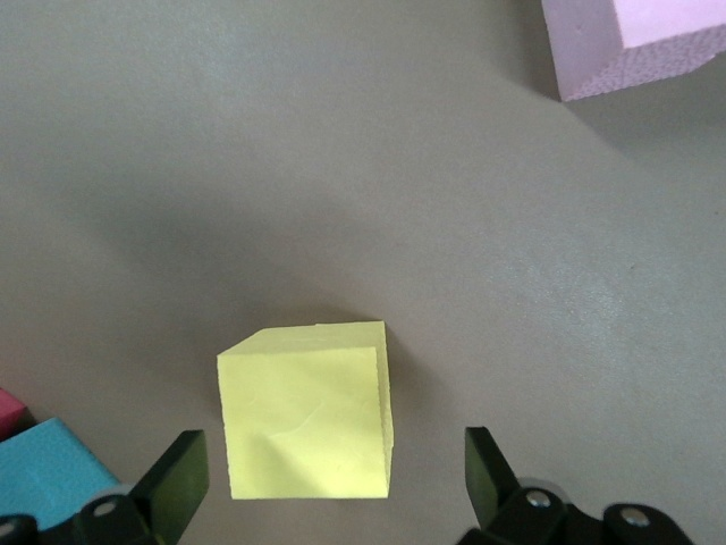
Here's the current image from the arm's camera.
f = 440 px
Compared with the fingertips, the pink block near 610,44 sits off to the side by 10.1cm right.
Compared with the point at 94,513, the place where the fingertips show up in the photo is higher.
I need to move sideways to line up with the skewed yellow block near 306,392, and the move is 1.2cm left.
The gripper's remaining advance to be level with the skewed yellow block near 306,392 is 0.8cm.
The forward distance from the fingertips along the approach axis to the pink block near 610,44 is 1.1cm.
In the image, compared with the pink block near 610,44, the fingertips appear lower.
